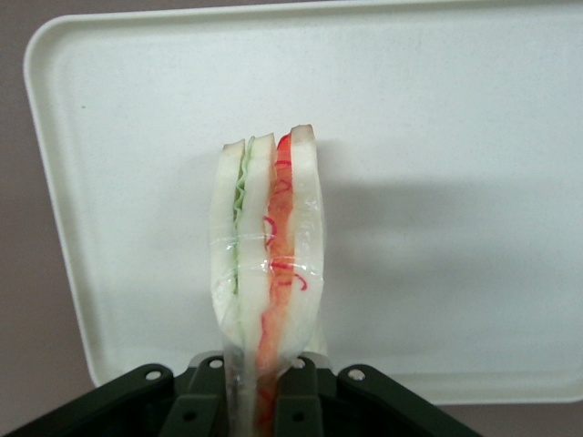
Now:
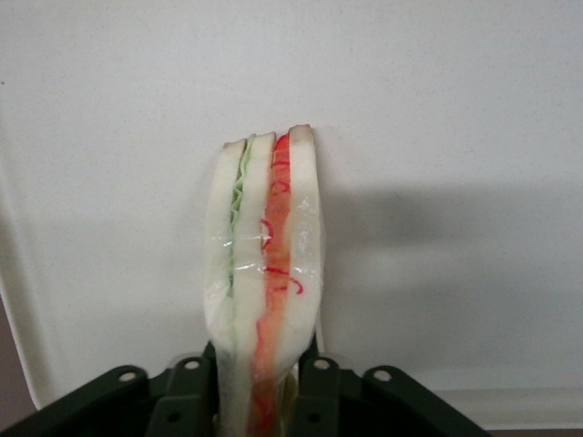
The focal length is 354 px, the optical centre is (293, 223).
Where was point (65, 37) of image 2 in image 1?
[144, 72]
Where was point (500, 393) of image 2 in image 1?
[480, 375]
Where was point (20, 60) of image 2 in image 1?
[103, 88]
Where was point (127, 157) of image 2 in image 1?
[189, 174]
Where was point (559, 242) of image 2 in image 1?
[534, 258]
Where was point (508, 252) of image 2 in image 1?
[495, 264]
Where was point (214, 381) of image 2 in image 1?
on the gripper
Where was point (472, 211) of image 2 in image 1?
[469, 231]
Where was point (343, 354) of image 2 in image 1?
[359, 342]
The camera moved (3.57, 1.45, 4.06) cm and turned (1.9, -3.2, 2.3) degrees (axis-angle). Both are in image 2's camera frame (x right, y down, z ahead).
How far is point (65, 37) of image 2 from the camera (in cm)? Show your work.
Match in image 1: (144, 72)
Lens distortion: small
Without the rotation = (144, 72) rotated by (-1.9, 3.2, -2.3) degrees = (163, 94)
Parallax in x = 163 − 65 = 98 px
Pixels from centre = 163 − 293 = -130 px
Depth = (focal length × move right − pixels from centre × move ahead) / parallax = (354 × 3.57 − (-130) × 4.06) / 98 = (1263.78 − (-527.8)) / 98 = 1791.58 / 98 = 18.3 cm
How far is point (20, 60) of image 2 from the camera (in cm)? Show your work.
Match in image 1: (103, 88)
Lens distortion: small
Without the rotation = (103, 88) rotated by (-1.9, 3.2, -2.3) degrees = (125, 112)
Parallax in x = 125 − 20 = 105 px
Pixels from centre = 125 − 293 = -168 px
Depth = (focal length × move right − pixels from centre × move ahead) / parallax = (354 × 3.57 − (-168) × 4.06) / 105 = (1263.78 − (-682.08)) / 105 = 1945.86 / 105 = 18.5 cm
